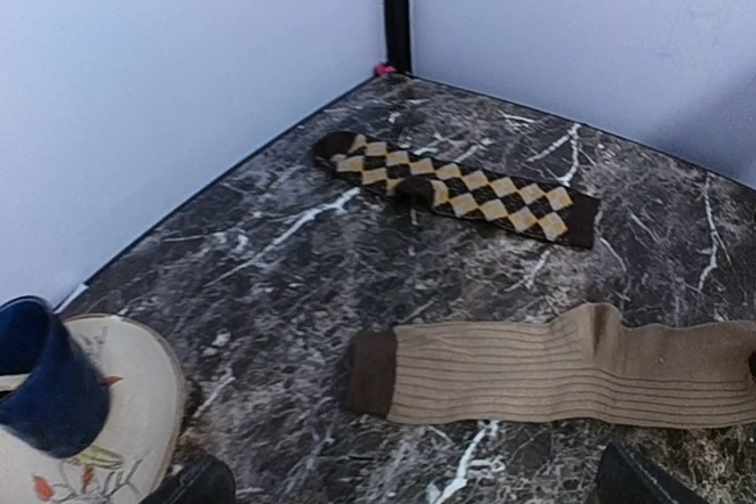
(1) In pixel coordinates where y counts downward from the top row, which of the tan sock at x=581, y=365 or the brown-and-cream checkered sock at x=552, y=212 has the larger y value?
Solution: the tan sock
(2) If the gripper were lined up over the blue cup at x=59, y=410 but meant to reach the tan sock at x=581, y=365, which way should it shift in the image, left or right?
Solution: right
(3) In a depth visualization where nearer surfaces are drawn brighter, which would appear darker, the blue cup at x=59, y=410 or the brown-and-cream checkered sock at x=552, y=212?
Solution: the brown-and-cream checkered sock
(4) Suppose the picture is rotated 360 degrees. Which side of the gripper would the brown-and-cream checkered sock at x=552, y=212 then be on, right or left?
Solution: right
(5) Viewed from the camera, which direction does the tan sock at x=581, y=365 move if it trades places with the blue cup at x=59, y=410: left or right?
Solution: left
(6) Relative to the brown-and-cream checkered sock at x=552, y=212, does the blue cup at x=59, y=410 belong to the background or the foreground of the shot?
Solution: the foreground
